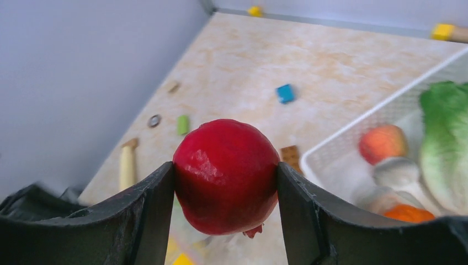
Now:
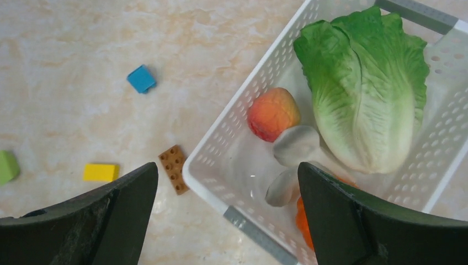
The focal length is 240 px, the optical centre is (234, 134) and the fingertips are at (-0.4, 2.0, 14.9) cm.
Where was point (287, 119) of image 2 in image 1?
[393, 150]
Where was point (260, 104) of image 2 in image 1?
[374, 132]
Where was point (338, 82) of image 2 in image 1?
[449, 131]
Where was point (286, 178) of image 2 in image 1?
[376, 193]
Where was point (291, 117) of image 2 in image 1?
[397, 149]
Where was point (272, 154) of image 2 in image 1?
[371, 174]
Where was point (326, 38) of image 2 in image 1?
[450, 95]
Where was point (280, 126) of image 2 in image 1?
[385, 152]
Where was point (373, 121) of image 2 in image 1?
out of view
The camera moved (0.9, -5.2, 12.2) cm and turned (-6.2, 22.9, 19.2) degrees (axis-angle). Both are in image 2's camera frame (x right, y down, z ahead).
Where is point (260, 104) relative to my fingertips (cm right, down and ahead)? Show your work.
Same point in image 1: (374, 132)
Lens distortion: small
With the camera's turn undone = (374, 132) rotated by (6.2, -22.9, -19.2) degrees = (256, 82)
Parallax in y = 82 - 104 = -22 px
Pixels from centre = 82 - 134 = -52 px
Depth = (focal length * move down - pixels from centre * move ahead) / parallax = (240 * (-5.2) - (-52) * 12.2) / (-22) = (-1248 - (-634.4)) / (-22) = -613.6 / (-22) = 27.9 cm
Right of the camera = (x - centre x) * depth / focal length = (260 - 234) * 27.9 / 240 = 3.0 cm
Down from the camera = (y - centre y) * depth / focal length = (104 - 134) * 27.9 / 240 = -3.5 cm
Offset = (right, down, depth) - fingertips = (3.0, -3.5, 27.9) - (-0.4, 2.0, 14.9) = (3.4, -5.5, 13.0) cm
Would closing now pinch that exact spot? no
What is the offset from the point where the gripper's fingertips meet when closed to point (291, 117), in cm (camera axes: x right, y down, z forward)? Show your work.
Same point in image 1: (397, 149)
Lens distortion: small
With the camera's turn undone = (397, 149) rotated by (6.2, -22.9, -19.2) degrees = (277, 91)
Parallax in y = 91 - 117 = -26 px
Pixels from centre = 91 - 134 = -43 px
Depth = (focal length * move down - pixels from centre * move ahead) / parallax = (240 * (-5.2) - (-43) * 12.2) / (-26) = (-1248 - (-524.6)) / (-26) = -723.4 / (-26) = 27.8 cm
Right of the camera = (x - centre x) * depth / focal length = (291 - 234) * 27.8 / 240 = 6.6 cm
Down from the camera = (y - centre y) * depth / focal length = (117 - 134) * 27.8 / 240 = -2.0 cm
Offset = (right, down, depth) - fingertips = (6.6, -2.0, 27.8) - (-0.4, 2.0, 14.9) = (7.0, -4.0, 12.9) cm
Would closing now pinch that exact spot? no
